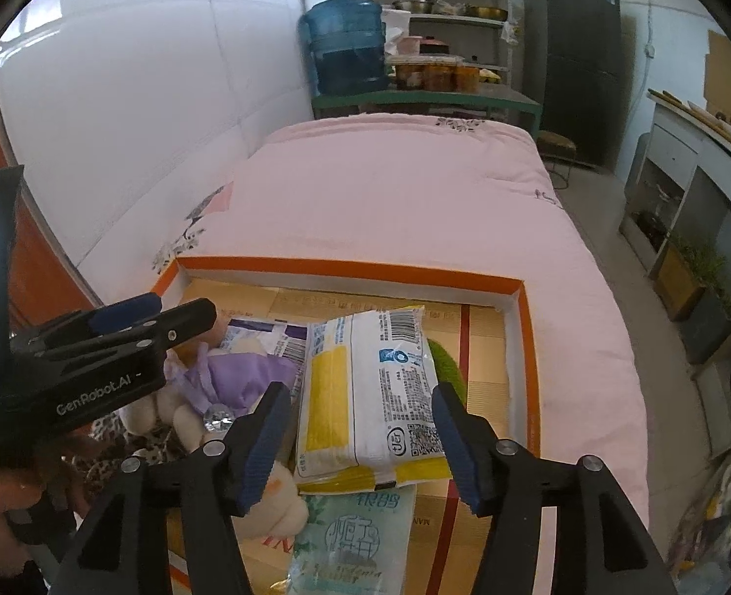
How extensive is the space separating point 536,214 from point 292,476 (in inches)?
13.63

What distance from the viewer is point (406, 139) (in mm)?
462

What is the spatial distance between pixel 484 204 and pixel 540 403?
0.25m

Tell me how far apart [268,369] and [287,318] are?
0.09 metres

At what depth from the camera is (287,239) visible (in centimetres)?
30.0

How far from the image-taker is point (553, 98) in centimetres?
133.4

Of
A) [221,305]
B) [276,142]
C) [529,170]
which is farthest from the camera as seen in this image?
[276,142]

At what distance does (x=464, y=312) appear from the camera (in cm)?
21.1

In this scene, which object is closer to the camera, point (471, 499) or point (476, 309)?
point (471, 499)

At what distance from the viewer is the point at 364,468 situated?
4.45 inches

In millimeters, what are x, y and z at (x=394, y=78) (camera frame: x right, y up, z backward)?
(108, 818, -911)

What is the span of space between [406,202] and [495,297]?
6.74 inches

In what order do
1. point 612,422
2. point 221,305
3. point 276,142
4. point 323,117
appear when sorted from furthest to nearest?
1. point 323,117
2. point 276,142
3. point 221,305
4. point 612,422

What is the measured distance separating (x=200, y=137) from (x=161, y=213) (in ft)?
0.55

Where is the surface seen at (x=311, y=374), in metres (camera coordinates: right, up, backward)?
(-0.029, -0.041, -0.155)

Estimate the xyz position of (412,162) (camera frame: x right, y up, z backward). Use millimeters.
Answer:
(67, 193, -401)

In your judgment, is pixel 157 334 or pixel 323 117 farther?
pixel 323 117

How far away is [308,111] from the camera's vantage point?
2.911ft

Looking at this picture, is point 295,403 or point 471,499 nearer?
point 471,499

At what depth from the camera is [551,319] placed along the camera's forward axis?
206 millimetres

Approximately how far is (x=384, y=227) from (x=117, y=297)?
33.8cm

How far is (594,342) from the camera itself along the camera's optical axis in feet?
0.61

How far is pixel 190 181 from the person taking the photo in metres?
0.41
